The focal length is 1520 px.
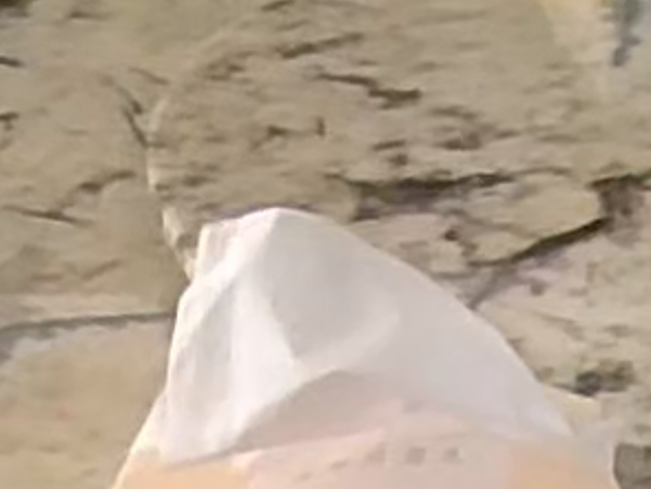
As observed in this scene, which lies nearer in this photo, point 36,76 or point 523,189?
point 523,189

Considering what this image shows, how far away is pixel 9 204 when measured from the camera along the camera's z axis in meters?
0.762

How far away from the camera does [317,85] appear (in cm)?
78.9

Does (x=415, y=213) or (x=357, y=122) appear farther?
(x=357, y=122)

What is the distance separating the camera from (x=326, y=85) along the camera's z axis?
790mm

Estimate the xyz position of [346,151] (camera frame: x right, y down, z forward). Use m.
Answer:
(0.010, -0.043, 0.711)

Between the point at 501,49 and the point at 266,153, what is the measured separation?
191 millimetres

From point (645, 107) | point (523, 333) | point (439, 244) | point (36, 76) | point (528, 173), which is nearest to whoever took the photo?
point (523, 333)

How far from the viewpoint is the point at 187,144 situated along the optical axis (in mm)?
727

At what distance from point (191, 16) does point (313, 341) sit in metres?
0.696

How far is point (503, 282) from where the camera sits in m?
0.590

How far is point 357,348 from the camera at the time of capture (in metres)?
0.372

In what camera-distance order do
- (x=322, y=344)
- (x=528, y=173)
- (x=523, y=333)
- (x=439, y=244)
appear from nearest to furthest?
(x=322, y=344) → (x=523, y=333) → (x=439, y=244) → (x=528, y=173)

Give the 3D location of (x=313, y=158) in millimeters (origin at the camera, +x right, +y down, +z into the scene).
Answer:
(-5, -40, 705)

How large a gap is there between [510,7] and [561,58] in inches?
3.83

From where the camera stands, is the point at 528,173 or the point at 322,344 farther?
the point at 528,173

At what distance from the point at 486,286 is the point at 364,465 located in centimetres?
21.3

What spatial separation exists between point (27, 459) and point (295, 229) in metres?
0.202

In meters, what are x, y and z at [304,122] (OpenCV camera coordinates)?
(-0.010, -0.059, 0.745)

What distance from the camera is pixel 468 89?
777 mm

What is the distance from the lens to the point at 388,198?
2.169ft

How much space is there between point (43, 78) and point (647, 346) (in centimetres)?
49.4

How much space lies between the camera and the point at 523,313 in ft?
1.859
